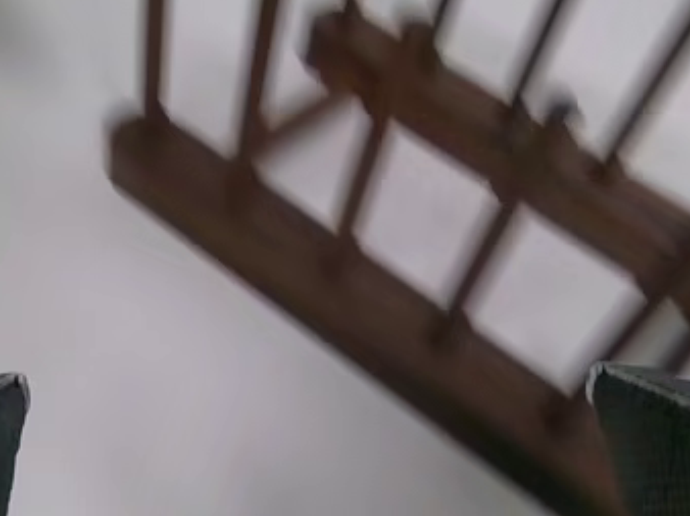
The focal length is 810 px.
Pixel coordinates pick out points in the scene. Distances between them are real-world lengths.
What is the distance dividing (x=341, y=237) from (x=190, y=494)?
0.084 metres

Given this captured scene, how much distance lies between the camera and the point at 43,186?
0.262 metres

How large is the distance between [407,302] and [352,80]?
0.118m

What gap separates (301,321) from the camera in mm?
244

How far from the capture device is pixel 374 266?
245 millimetres

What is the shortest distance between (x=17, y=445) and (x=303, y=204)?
193mm

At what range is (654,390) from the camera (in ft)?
0.310

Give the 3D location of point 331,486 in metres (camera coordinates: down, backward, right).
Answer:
(0.061, -0.211, -0.003)

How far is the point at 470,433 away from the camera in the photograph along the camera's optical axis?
0.223m

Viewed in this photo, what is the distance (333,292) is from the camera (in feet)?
0.773

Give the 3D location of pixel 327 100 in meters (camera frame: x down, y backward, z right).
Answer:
(-0.058, -0.309, -0.007)

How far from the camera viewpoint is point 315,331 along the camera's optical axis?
24.2 cm

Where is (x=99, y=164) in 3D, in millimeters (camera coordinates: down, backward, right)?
(-32, -274, -85)

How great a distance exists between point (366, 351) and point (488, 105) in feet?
0.418

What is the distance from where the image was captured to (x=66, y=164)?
10.67 inches

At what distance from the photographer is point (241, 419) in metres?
0.218
